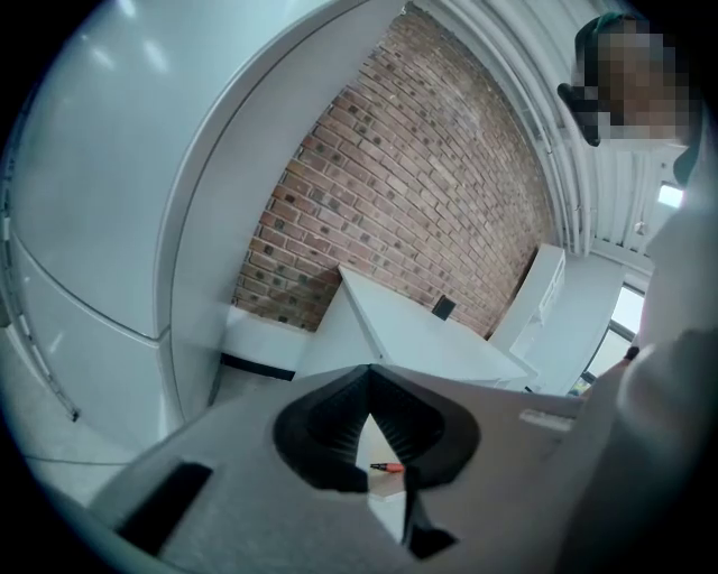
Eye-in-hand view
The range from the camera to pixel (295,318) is 32.3 inches.
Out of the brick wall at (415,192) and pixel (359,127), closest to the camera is pixel (359,127).
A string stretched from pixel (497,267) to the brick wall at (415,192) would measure 40.2 inches.
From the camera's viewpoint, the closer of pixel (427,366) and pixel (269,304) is pixel (427,366).
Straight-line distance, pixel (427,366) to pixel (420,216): 29.2 inches.
